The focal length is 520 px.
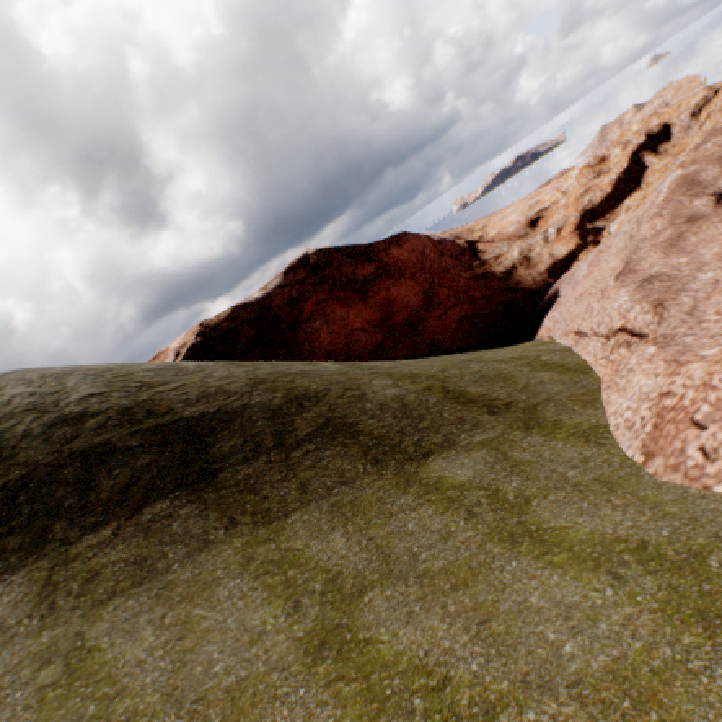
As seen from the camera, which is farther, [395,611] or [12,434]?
[12,434]

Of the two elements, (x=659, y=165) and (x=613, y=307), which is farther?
(x=659, y=165)

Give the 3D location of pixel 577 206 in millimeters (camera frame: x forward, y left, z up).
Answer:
(36487, -15266, 10689)

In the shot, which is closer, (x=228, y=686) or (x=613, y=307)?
(x=228, y=686)

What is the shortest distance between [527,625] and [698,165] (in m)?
22.7

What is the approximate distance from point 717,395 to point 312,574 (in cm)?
708

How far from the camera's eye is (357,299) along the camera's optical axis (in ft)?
90.7

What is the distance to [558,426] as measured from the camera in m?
11.0

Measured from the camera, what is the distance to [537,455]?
9.95m

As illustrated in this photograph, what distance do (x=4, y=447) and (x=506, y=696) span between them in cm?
1270

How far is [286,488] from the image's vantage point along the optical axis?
1068 centimetres

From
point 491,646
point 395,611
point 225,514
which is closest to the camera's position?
point 491,646

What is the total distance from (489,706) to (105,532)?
27.8 ft

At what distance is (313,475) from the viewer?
10931 millimetres

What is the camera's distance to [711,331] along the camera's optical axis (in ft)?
32.1

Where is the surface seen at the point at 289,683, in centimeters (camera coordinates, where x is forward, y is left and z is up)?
(589, 84, -381)

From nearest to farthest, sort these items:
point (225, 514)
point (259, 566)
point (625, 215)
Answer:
point (259, 566) < point (225, 514) < point (625, 215)

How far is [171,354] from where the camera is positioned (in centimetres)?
2547

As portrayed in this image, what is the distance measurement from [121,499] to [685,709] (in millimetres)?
10476

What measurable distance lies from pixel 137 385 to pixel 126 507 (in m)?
5.45

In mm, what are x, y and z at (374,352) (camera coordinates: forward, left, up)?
(26323, -738, 302)

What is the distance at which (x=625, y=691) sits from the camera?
417 cm

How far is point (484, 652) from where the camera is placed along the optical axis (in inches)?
210
